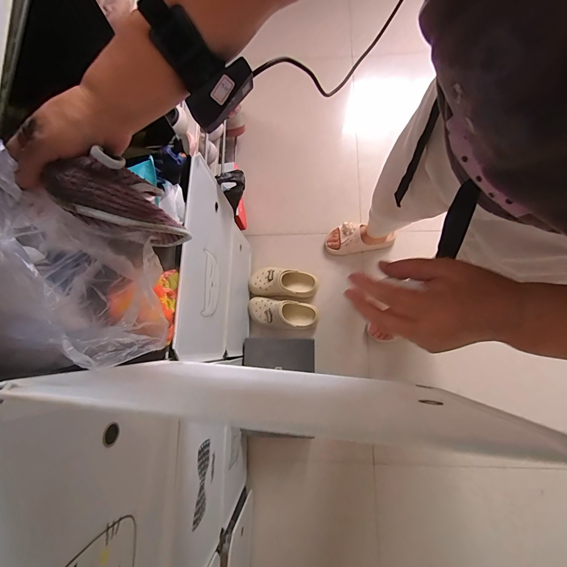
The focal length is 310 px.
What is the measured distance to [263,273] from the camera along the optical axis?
1115 mm

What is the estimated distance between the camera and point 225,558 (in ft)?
2.378

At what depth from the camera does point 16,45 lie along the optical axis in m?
0.248

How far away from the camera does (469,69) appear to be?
0.726 ft

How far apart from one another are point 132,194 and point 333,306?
91.1cm

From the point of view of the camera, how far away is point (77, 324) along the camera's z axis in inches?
13.68

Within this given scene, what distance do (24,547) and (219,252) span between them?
0.574m

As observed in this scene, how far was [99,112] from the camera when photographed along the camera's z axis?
0.275m

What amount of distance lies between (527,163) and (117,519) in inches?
20.25

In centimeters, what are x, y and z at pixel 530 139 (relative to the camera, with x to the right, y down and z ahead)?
(17.1, -9.9, 21.4)

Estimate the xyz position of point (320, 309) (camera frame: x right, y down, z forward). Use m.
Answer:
(0.137, 0.096, 1.129)

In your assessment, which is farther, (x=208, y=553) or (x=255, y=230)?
(x=255, y=230)

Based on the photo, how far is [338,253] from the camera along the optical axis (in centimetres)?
113.6

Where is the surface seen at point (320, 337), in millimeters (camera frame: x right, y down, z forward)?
(132, 194, 1114)

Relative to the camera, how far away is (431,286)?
24.0 centimetres

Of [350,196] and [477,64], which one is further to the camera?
[350,196]

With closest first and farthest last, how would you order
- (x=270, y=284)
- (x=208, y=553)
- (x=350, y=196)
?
1. (x=208, y=553)
2. (x=270, y=284)
3. (x=350, y=196)

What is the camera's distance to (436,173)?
504 millimetres

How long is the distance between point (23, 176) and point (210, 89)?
0.623ft

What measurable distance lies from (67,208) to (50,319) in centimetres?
10.4

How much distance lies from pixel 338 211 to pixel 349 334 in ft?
1.581

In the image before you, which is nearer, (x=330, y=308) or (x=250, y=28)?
(x=250, y=28)

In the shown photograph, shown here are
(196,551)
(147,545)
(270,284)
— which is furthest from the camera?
(270,284)
